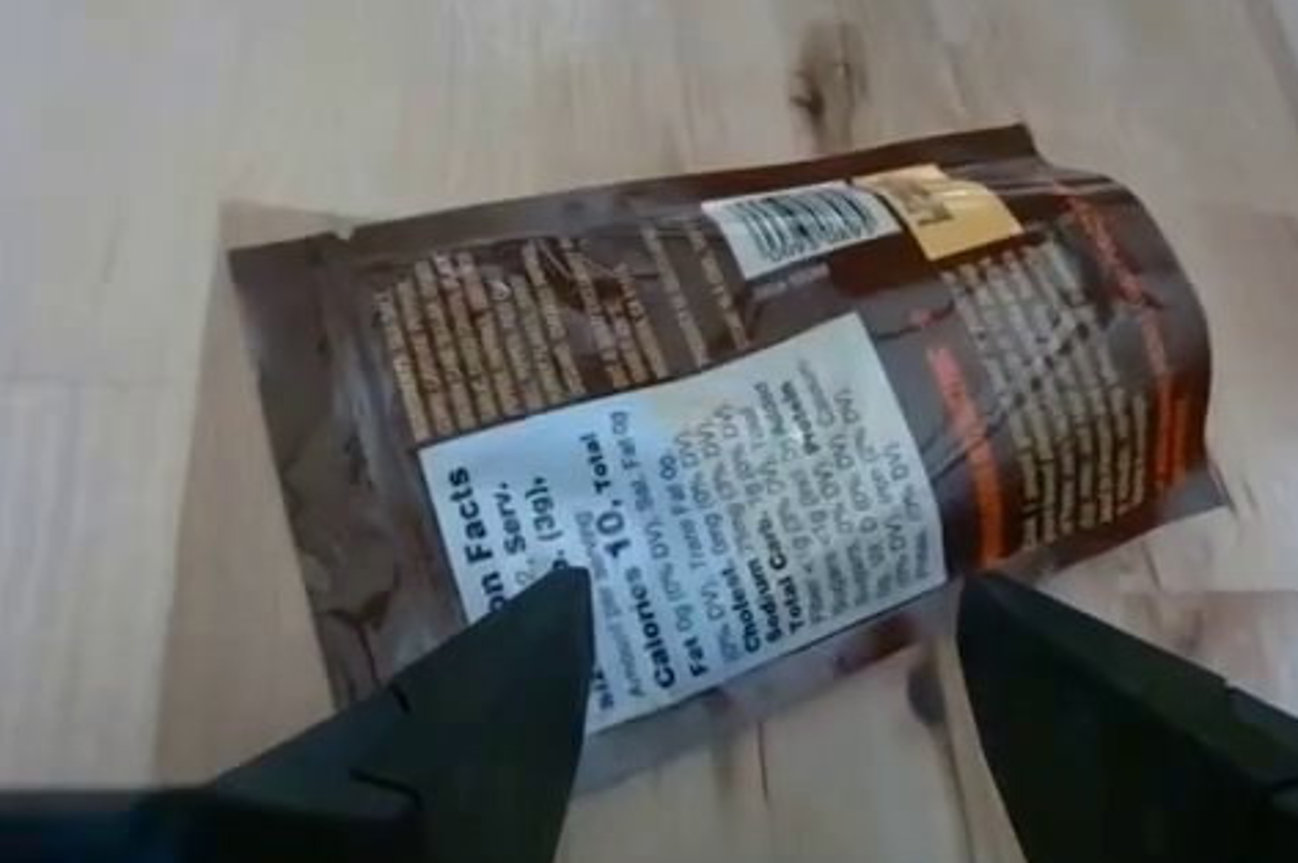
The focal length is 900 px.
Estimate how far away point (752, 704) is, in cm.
11.3
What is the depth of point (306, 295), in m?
0.115
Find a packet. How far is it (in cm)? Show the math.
Location: (796, 388)
Endpoints: (295, 540), (1207, 362)
Apparent size = √((1207 − 295)² + (540 − 362)²) = 929 px
Physical size ≈ 12.5 cm
Depth = focal length × physical size / apparent size = 900 × 12.5 / 929 = 12.1 cm
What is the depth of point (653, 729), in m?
0.108
